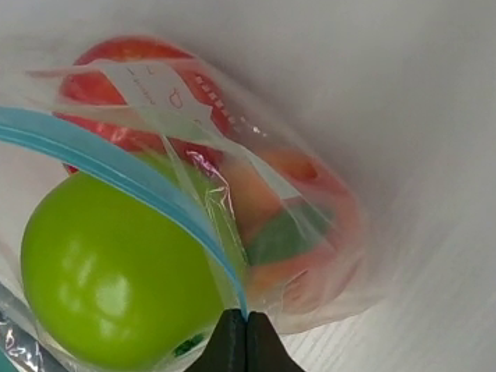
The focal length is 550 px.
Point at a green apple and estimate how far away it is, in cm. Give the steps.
Location: (124, 289)
Edge pixels: (68, 351), (160, 214)
Apparent span = √((160 - 68)² + (351 - 214)²) = 165 px
Real span ≈ 5.8 cm
Depth = focal length · real span / apparent span = 550 · 5.8 / 165 = 19.3 cm
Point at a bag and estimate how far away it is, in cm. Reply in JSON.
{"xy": [105, 268], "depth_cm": 17.7}
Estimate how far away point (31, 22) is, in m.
0.312
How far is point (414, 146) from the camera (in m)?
0.270
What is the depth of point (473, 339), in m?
0.277
